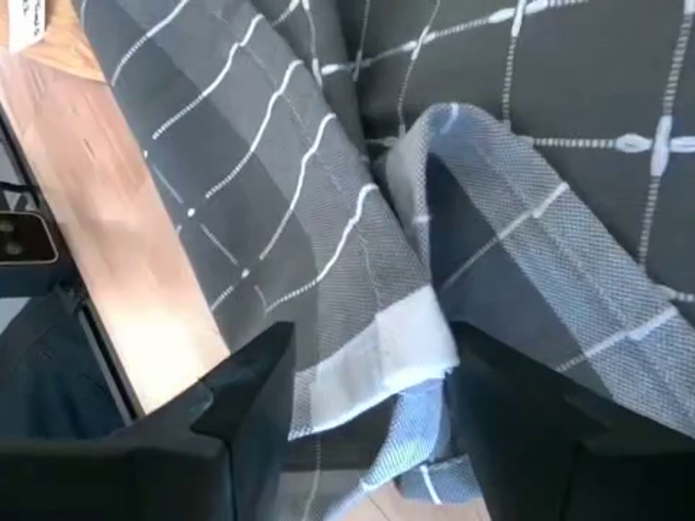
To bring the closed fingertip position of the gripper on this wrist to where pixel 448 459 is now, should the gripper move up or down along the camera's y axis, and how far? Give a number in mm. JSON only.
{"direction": "down", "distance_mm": 33}

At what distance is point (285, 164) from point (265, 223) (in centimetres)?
2.2

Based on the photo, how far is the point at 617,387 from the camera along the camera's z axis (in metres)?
0.104

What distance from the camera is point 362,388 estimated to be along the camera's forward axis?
0.108 m

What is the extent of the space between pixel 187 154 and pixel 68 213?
156 mm

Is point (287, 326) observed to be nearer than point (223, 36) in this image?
Yes

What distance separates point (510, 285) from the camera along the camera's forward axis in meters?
0.118

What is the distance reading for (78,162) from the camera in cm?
27.3

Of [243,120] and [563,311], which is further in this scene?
[243,120]

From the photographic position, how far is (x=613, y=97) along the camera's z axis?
0.344ft

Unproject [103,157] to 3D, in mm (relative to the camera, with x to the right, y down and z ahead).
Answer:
(-139, -59, 259)

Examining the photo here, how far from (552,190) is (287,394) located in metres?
0.076

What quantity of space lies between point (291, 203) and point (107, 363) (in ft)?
0.563

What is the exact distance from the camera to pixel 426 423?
0.113m

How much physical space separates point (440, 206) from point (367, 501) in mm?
101

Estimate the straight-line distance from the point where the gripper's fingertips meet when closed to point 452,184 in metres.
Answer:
0.046

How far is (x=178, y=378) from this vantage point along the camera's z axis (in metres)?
0.217

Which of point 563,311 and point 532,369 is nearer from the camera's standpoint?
point 532,369

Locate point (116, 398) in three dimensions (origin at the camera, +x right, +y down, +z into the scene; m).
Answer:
(-0.124, 0.074, 0.245)

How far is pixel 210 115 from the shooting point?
0.168 m

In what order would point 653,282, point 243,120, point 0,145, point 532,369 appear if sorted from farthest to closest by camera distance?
point 0,145 > point 243,120 > point 653,282 > point 532,369

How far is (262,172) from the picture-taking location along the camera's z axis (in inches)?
6.16

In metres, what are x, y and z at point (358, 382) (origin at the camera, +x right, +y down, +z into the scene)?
(0.002, 0.029, 0.110)

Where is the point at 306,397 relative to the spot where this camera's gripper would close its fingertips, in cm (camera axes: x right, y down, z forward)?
(-1.8, 1.9, 1.6)

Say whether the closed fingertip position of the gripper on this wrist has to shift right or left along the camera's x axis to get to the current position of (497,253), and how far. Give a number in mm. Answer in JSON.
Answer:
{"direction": "right", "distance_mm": 31}

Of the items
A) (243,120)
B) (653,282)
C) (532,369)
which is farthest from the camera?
(243,120)

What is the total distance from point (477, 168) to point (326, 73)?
0.182 feet
